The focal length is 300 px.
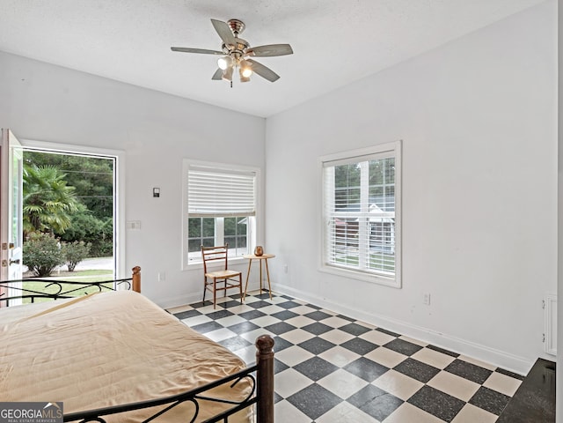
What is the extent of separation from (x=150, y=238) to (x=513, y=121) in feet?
13.3

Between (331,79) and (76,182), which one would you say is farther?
(76,182)

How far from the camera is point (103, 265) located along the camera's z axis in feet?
21.8

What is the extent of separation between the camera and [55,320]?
74.2 inches

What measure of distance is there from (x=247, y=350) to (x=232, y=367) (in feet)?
5.31

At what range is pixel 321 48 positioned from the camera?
296 cm

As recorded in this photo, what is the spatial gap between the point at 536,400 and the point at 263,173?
419 cm

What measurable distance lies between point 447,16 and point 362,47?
732mm

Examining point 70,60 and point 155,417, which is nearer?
point 155,417

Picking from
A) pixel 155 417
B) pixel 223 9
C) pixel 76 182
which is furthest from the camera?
pixel 76 182

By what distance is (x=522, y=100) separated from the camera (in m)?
2.41

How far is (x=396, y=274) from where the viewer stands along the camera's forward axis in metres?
3.26

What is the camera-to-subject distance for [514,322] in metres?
2.45

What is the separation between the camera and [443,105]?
9.50 ft

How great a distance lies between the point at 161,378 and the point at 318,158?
135 inches

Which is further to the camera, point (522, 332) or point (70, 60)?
point (70, 60)

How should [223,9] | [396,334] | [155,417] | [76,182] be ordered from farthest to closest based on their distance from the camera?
[76,182] > [396,334] > [223,9] > [155,417]

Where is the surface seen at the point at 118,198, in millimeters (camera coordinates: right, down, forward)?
(-1998, -156, 3680)

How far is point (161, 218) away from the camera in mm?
4031

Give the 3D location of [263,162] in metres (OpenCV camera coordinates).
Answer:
(-0.31, -0.83, 5.09)

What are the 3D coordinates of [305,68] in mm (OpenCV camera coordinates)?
(271, -1600, 3363)

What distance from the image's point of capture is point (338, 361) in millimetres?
2611

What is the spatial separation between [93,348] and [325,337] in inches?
87.5
